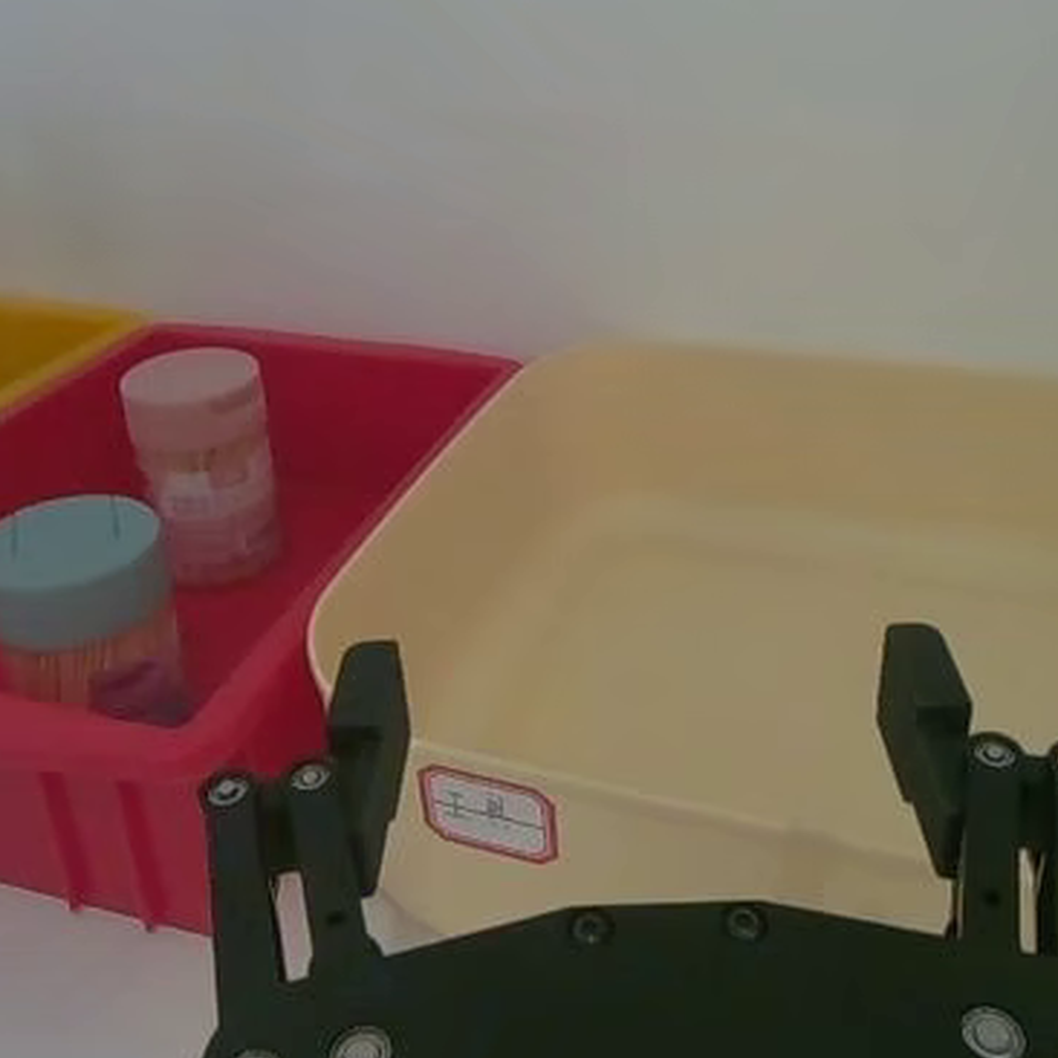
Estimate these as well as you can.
The width across the pink-lidded jar at pixel (198,397) works out to 4.5 centimetres.
A ruler laid along the pink-lidded jar at pixel (198,397) would read about 8.8 centimetres.
From the viewpoint of this photo, the pink-lidded jar at pixel (198,397) is 40.1 centimetres away.
